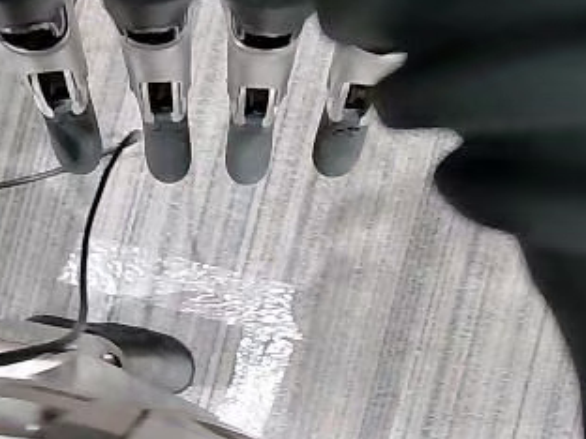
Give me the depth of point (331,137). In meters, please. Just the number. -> 0.168
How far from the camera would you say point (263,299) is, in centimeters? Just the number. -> 60.7
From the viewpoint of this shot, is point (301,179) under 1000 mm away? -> Yep.
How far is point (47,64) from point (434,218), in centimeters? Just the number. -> 56.0
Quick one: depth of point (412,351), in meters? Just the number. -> 0.630
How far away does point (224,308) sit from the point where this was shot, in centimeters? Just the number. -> 60.4
